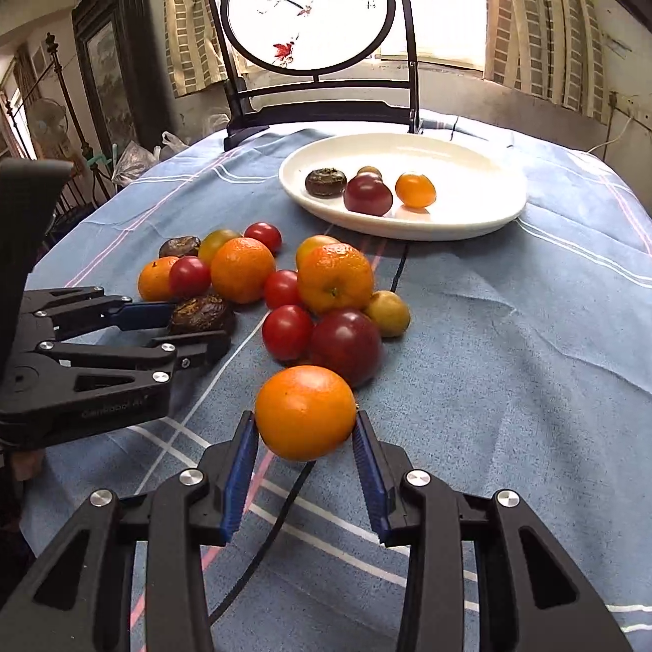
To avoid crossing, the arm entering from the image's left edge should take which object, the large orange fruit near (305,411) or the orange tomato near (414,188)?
The large orange fruit
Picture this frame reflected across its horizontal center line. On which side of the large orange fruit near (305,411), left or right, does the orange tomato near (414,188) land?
Right
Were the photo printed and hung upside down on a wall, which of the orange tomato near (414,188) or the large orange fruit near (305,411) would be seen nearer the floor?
The orange tomato
